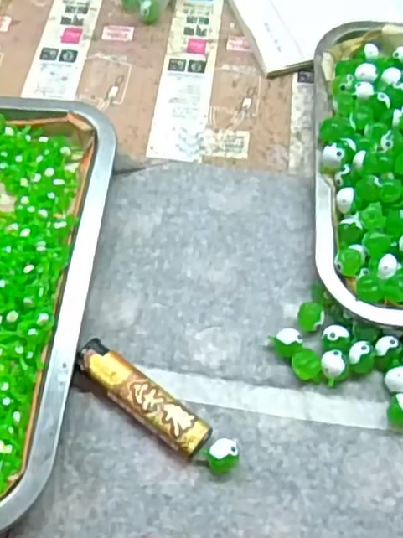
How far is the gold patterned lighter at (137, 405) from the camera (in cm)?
32.5
